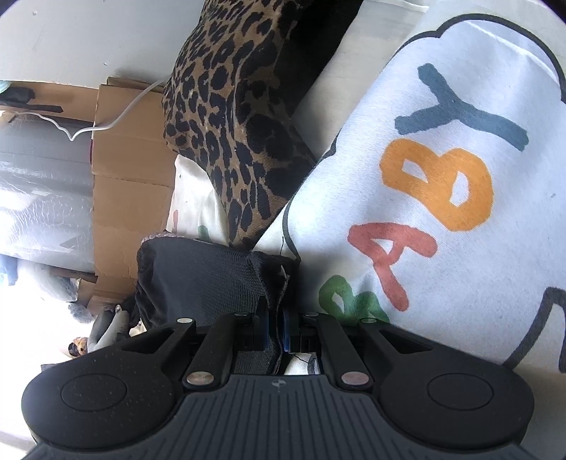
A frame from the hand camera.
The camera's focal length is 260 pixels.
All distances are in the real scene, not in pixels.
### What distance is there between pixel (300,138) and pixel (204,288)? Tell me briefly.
About 12.9 cm, straight-line.

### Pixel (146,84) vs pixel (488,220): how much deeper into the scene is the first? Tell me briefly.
28.5 cm, approximately.

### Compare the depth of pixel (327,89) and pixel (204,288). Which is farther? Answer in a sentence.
The farther one is pixel (204,288).

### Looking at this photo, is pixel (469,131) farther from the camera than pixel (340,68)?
no

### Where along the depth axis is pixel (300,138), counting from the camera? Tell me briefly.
Approximately 14.6 cm.

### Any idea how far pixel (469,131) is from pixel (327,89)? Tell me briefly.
Close to 8.7 cm.

